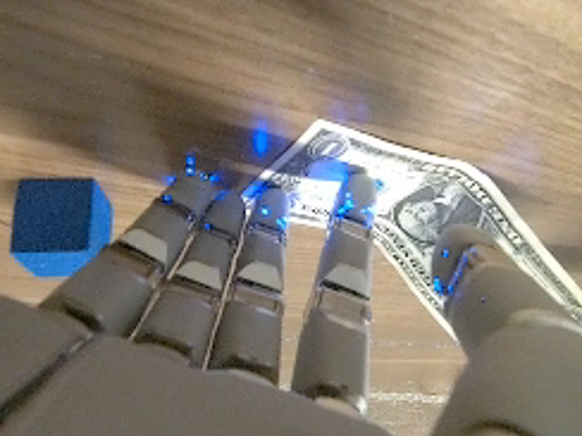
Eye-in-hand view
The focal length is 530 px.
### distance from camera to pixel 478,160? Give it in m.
roughly 0.171 m

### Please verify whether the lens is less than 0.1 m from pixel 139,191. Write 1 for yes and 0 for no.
0

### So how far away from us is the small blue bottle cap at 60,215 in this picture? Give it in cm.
roughly 17.3 cm

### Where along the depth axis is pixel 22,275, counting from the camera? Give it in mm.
roughly 259 mm

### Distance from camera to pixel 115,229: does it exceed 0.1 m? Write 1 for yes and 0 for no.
1

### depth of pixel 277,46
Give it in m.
roughly 0.129 m

